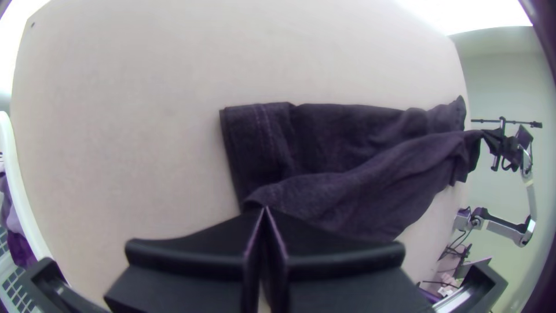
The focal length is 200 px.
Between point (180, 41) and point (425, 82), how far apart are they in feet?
1.34

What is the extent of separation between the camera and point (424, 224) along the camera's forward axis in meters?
0.30

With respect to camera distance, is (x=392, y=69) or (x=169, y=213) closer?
(x=169, y=213)

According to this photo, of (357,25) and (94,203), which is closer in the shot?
(94,203)

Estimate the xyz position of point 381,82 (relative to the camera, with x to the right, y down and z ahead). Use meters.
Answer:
(0.150, -0.099, 0.210)

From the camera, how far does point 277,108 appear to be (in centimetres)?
15.3

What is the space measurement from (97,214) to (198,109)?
120mm

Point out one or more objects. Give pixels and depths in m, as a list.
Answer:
- stitched hem (263, 124): 0.149 m

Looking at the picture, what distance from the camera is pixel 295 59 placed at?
0.537 feet

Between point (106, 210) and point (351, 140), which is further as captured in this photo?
point (351, 140)

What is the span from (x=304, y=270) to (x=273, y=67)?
157mm

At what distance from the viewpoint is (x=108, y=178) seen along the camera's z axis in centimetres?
11.7

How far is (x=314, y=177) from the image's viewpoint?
0.568 ft

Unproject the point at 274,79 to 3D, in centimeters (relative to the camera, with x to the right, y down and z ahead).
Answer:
(0.9, -6.8, 15.8)

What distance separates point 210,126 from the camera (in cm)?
14.4

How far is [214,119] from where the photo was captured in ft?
0.47

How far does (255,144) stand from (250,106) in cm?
2.9

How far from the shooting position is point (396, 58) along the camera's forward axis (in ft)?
0.74
